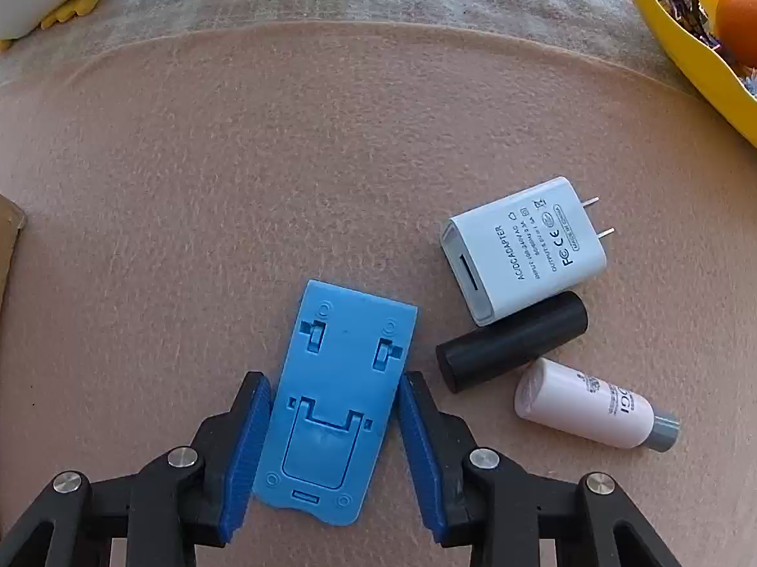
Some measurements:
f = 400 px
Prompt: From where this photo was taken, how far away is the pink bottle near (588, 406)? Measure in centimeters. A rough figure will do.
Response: 10 centimeters

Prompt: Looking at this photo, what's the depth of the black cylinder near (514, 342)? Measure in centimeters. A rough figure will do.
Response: 11 centimeters

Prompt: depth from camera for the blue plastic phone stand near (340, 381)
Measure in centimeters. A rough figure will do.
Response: 12 centimeters

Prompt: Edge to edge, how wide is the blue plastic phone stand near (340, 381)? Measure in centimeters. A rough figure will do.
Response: 4 centimeters

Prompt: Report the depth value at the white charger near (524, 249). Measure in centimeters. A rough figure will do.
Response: 11 centimeters

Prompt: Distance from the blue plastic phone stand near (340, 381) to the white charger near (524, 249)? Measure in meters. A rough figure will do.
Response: 0.07 meters

